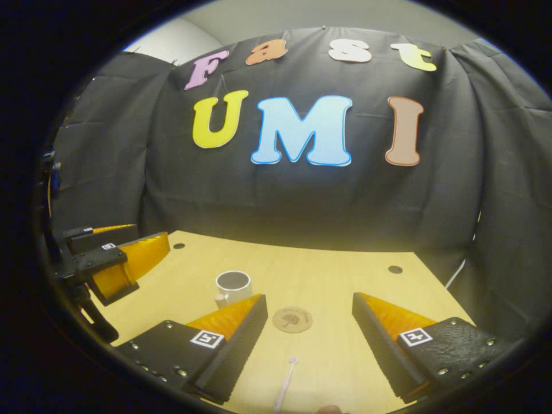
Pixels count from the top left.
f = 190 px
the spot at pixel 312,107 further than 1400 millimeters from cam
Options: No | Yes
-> No
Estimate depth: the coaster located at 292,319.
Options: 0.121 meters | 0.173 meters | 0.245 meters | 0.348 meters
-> 0.348 meters
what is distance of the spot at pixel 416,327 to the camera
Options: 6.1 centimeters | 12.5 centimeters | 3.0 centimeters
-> 6.1 centimeters
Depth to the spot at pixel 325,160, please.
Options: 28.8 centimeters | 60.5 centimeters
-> 60.5 centimeters
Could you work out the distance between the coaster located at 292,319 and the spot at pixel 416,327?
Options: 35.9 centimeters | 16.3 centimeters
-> 35.9 centimeters
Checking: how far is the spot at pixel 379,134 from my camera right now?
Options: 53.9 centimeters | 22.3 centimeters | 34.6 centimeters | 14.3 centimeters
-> 53.9 centimeters
